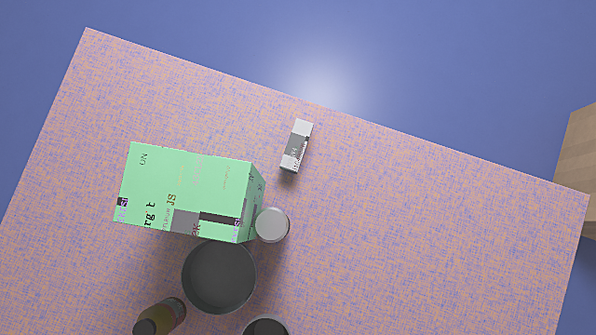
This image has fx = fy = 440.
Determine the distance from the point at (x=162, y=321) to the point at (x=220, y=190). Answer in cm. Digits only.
25

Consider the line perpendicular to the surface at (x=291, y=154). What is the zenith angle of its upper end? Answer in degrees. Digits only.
0

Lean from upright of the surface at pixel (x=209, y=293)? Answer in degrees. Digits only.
90

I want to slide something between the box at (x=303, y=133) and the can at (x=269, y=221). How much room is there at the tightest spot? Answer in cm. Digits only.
7

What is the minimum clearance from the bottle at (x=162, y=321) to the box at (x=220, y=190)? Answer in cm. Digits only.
12

